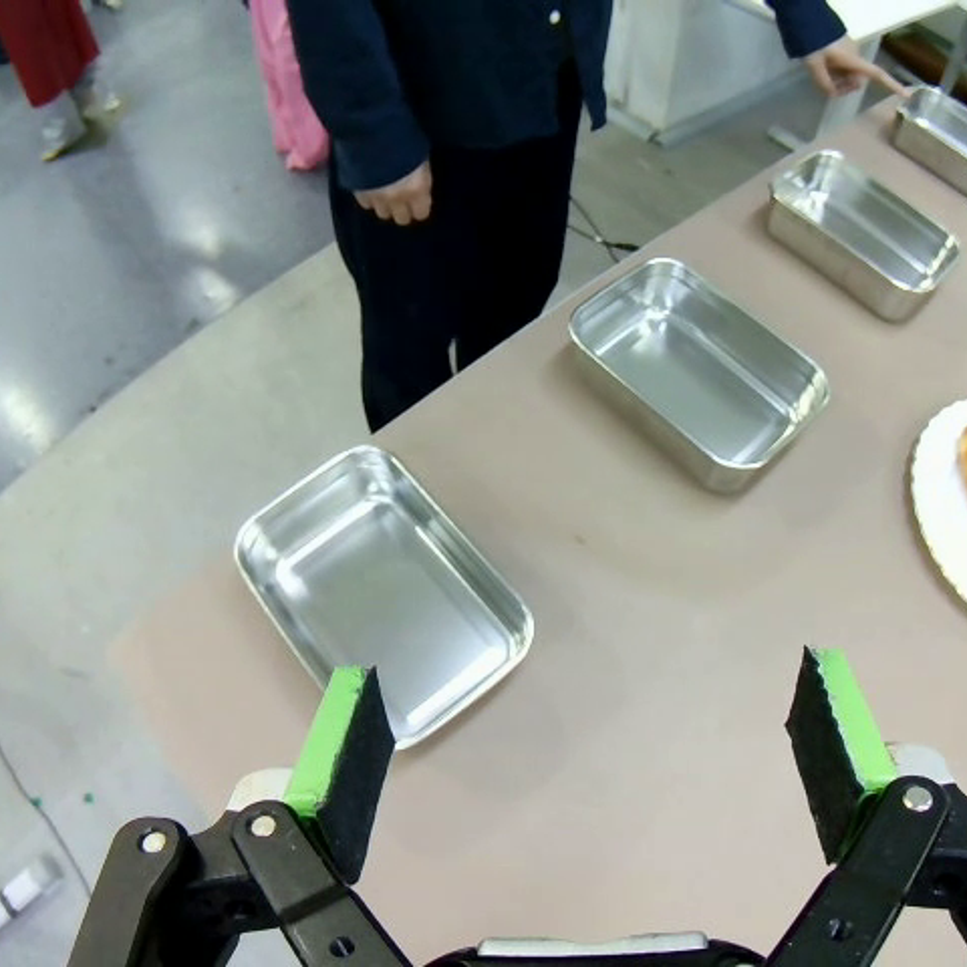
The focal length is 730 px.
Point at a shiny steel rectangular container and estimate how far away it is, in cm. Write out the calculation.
Pixel: (367, 579)
Edges: (303, 662), (456, 527)
Span in the image = sqrt((456 - 303)^2 + (662 - 527)^2) = 204 px
True span ≈ 13.2 cm
Distance from the camera = focal length * true span / span in the image = 730 * 13.2 / 204 = 47.2 cm
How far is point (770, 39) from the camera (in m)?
2.040
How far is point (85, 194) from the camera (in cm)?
208.4
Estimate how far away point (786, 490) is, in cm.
53.6
